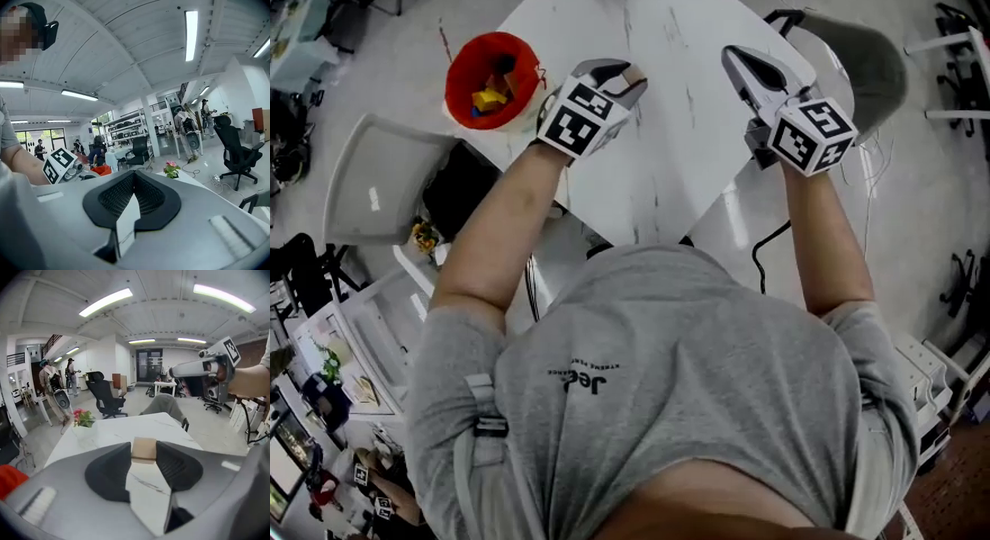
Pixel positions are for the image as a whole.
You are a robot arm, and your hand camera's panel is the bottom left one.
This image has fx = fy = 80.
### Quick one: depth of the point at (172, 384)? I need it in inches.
The depth of the point at (172, 384) is 77.0 inches.

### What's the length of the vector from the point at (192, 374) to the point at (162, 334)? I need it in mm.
A straight line from the point at (192, 374) to the point at (162, 334) would be 4182 millimeters long.

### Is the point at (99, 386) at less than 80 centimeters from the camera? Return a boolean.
False

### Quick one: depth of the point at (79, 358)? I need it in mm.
The point at (79, 358) lies at roughly 3689 millimeters from the camera.

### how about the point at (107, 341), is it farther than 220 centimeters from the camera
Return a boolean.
True

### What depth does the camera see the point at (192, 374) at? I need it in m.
In camera coordinates, the point at (192, 374) has a depth of 0.131 meters.

